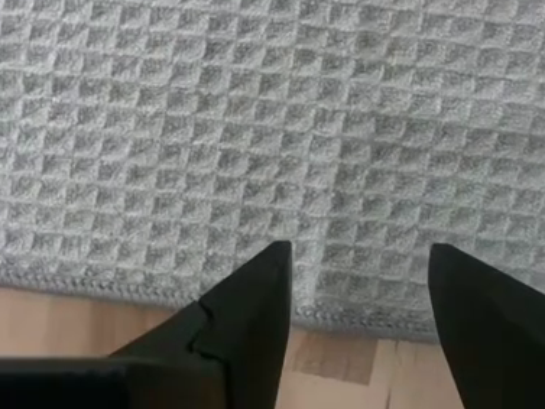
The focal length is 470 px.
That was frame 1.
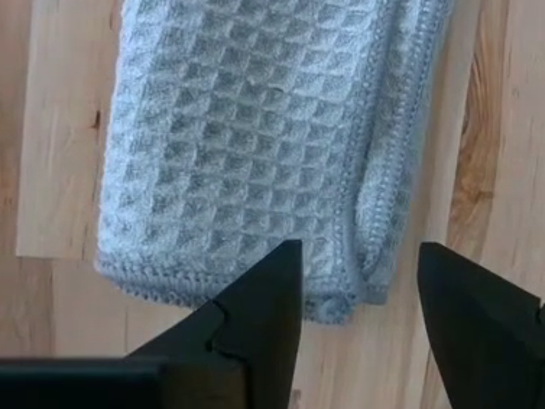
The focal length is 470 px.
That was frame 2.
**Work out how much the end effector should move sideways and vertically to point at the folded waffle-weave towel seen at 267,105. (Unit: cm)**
left: 2.5 cm and up: 3.4 cm

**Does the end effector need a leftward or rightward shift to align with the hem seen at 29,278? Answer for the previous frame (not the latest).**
left

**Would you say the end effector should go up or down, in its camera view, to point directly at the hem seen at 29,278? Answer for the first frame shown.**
down

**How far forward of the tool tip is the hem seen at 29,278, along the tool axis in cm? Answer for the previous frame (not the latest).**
1.8 cm

